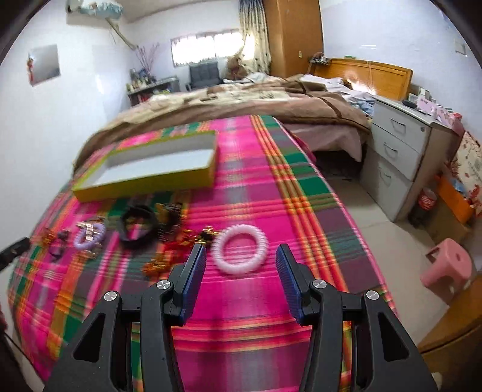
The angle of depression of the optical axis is 39 degrees.
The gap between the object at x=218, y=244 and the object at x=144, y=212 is 67 mm.
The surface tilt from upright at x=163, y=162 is 90 degrees.
